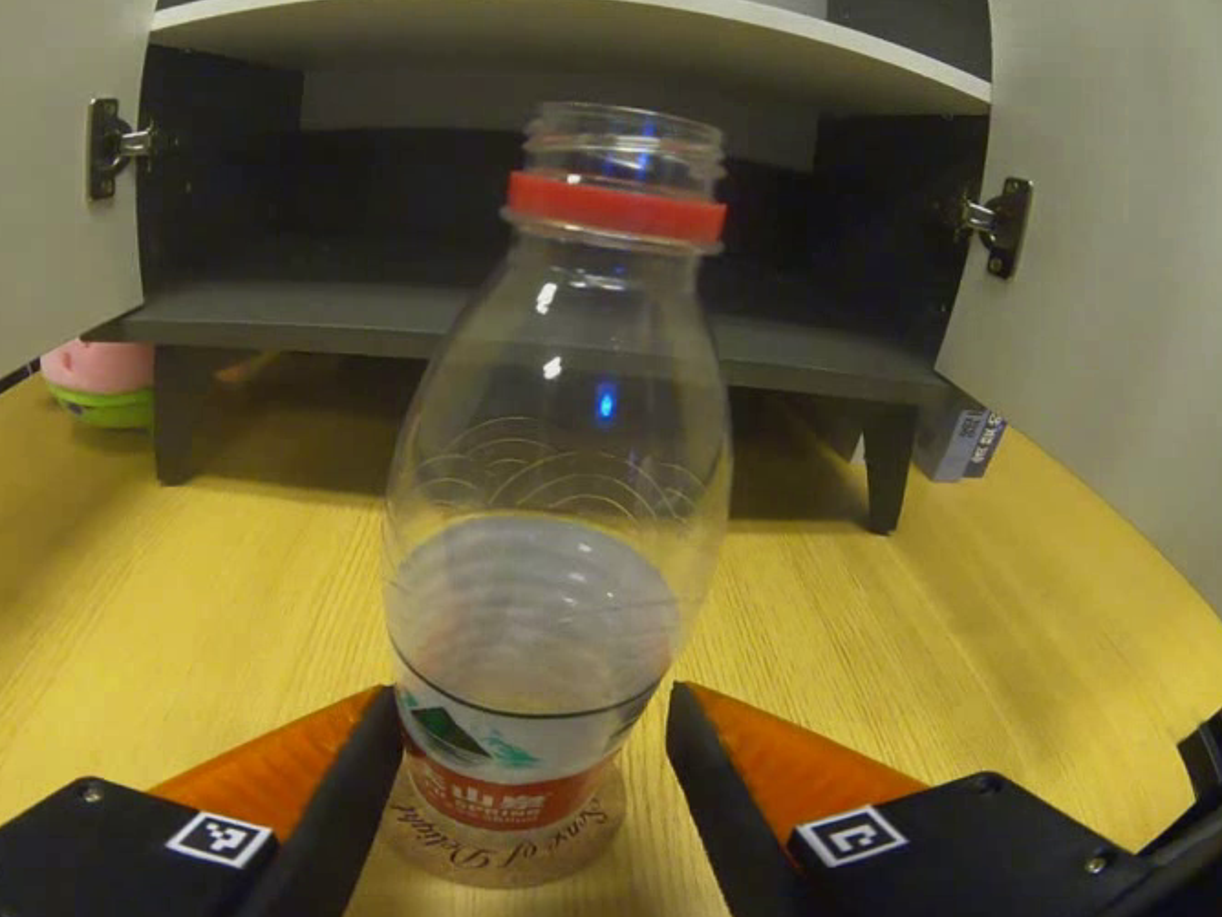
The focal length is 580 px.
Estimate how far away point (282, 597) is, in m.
0.258
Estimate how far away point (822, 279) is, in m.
0.423
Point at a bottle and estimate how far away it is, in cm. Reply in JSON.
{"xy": [564, 443], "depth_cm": 8.1}
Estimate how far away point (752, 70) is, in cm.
29.1
